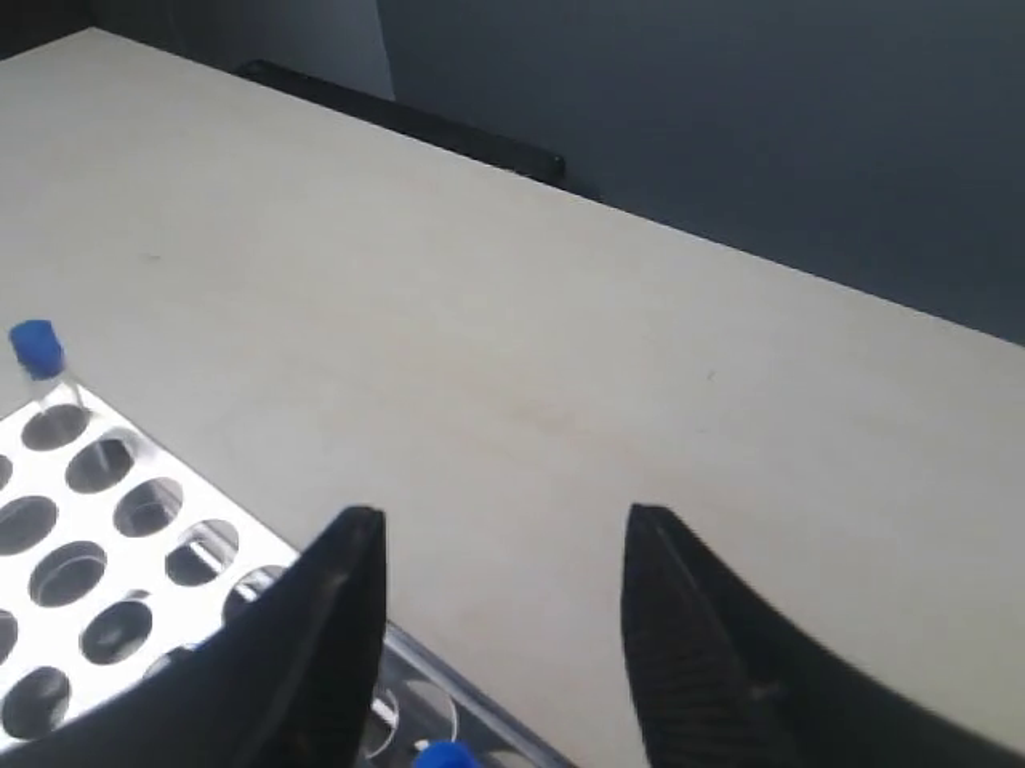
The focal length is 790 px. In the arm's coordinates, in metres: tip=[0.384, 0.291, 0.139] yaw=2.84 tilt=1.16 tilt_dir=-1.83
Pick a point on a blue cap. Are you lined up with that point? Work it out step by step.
Blue cap: at (34, 340)
Spot straight below the gripper: (534, 745)
Gap right in the image: about -0.141 m
Gap up in the image: about 0.105 m
Image right, in the arm's axes = (cos(yaw), sin(yaw)) = (cos(2.84), sin(2.84)) = (-0.955, 0.297)
Image up, in the arm's axes = (-sin(yaw), cos(yaw)) = (-0.297, -0.955)
Move = gap right * image right + gap up * image up = -0.141 * (-0.955, 0.297) + 0.105 * (-0.297, -0.955) = (0.103, -0.142) m
Goal = tip + move = (0.384, 0.291) + (0.103, -0.142) = (0.487, 0.149) m
Distance to move = sqrt(0.103^2 + (-0.142)^2) = 0.175 m
Lined up (within 0.02 m)? 0.175 >= 0.02, so no
